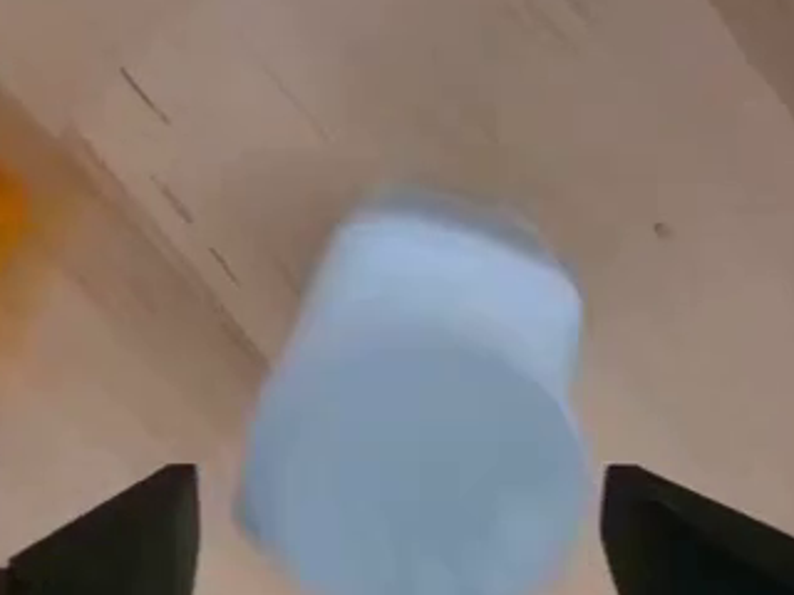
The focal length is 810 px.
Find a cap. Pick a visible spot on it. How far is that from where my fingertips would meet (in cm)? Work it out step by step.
Where the fingertips would meet: pixel (412, 495), depth ≈ 10.9 cm
Cap: pixel (410, 464), depth ≈ 9.3 cm
Ahead = object depth − fingertip depth = 9.3 − 10.9 = -1.6 cm
Right of the fingertips ≈ -0.2 cm
Down from the fingertips ≈ -0.6 cm
Distance = √(ahead² + right² + down²) = √((-1.6)² + (-0.2)² + (-0.6)²) = 1.7 cm
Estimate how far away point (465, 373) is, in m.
0.091
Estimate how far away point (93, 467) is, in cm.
19.3
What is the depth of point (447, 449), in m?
0.092
